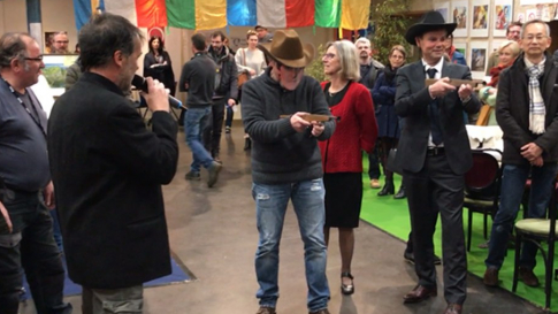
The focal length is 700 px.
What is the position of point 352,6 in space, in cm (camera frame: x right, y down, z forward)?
(121, -248, 1150)

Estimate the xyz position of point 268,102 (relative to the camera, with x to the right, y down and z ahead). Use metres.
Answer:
(-0.06, -0.29, 3.82)

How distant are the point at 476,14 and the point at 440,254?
584cm

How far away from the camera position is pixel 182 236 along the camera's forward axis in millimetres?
6026

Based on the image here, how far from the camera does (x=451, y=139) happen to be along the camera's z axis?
4.03 metres

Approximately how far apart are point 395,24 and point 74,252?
31.1 ft

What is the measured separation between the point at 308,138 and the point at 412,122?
0.72 meters

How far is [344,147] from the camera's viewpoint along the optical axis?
433 cm

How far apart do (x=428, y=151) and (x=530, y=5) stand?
232 inches

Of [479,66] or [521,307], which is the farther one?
[479,66]

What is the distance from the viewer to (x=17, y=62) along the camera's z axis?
3.51 metres

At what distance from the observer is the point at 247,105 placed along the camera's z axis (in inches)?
150

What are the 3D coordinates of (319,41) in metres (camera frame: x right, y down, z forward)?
(0.83, -2.37, 14.41)

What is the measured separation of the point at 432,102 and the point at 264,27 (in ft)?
26.3

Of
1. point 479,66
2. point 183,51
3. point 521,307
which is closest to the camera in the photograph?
point 521,307

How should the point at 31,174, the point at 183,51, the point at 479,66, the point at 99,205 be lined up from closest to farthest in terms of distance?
the point at 99,205
the point at 31,174
the point at 479,66
the point at 183,51

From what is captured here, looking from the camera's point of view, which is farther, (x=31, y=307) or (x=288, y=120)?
(x=31, y=307)

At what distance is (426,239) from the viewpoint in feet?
14.1

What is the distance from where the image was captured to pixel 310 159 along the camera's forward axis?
3811 mm

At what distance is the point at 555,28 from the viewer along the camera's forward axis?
909 cm

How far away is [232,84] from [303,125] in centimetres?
587

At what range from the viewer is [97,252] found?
97.2 inches

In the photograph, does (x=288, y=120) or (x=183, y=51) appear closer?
(x=288, y=120)
